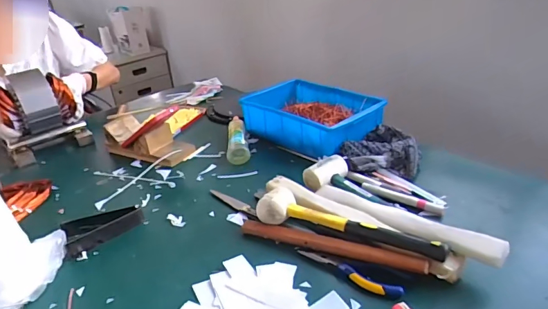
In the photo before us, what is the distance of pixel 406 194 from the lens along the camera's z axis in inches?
27.68

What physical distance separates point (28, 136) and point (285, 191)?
2.288ft

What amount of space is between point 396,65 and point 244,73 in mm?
767

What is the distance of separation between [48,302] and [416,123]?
1.164 m

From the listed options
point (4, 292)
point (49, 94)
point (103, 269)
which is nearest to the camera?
point (4, 292)

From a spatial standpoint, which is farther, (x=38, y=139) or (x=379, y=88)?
(x=379, y=88)

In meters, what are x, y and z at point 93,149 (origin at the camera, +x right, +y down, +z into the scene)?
(-0.485, -0.014, 1.092)

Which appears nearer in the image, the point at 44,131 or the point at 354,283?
the point at 354,283

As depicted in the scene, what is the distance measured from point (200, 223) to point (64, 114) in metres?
0.544

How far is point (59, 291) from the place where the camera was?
571 mm

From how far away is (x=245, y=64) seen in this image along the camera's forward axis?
6.213 ft

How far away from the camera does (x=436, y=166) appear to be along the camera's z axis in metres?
1.246

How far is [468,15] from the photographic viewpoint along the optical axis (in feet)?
3.724

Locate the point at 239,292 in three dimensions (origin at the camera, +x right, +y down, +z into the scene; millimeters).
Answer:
(-46, 183, 544)

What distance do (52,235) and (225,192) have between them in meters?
0.301

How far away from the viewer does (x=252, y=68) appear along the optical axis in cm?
186.4

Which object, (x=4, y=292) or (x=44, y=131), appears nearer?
(x=4, y=292)

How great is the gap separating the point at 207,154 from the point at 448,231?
21.25 inches

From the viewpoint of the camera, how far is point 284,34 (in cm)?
171.1

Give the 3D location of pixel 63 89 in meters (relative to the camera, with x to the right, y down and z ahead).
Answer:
(-0.511, -0.157, 0.987)

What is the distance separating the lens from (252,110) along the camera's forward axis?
94.7cm

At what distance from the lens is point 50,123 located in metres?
0.990

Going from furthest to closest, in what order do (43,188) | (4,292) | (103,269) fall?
1. (43,188)
2. (103,269)
3. (4,292)
